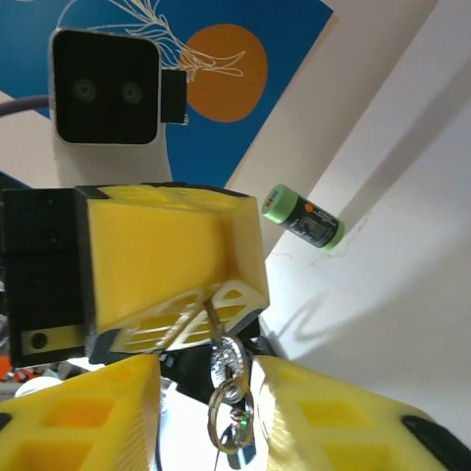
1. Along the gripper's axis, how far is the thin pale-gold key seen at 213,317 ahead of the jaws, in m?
0.010 m.
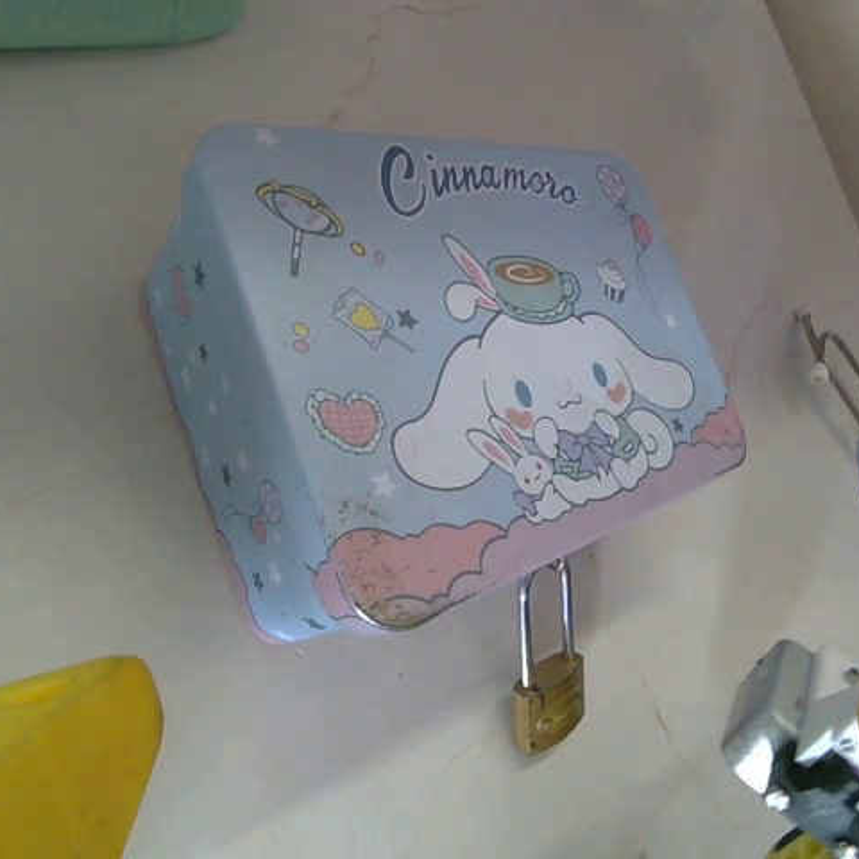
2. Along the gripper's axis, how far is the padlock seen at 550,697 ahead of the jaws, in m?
0.107 m.
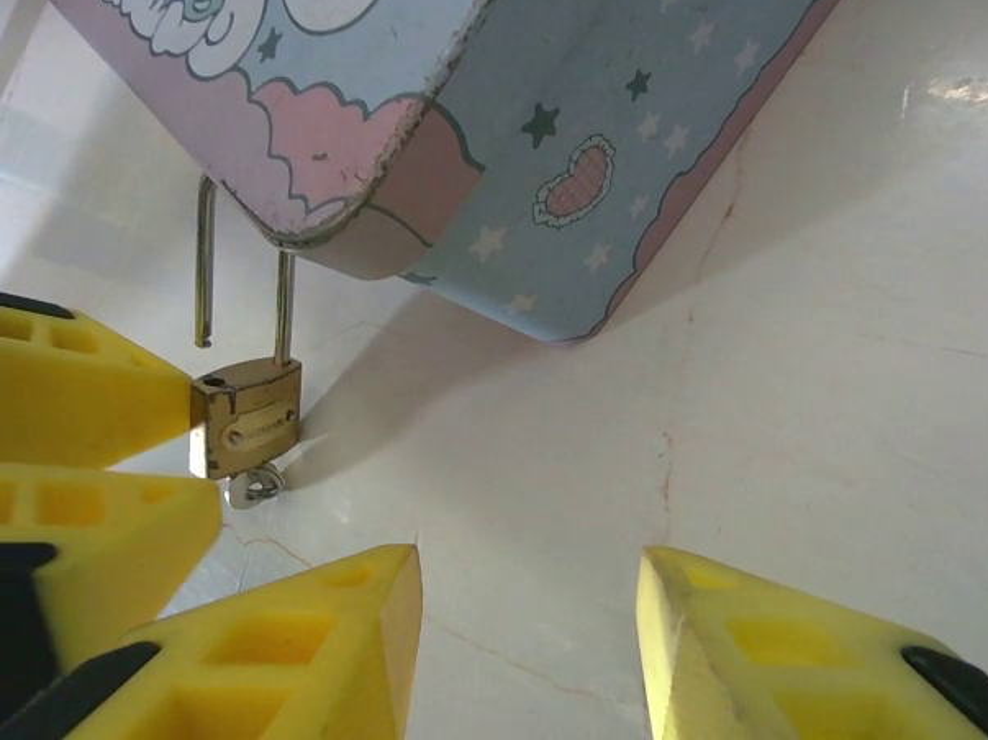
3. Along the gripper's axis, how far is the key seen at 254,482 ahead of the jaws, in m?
0.073 m.
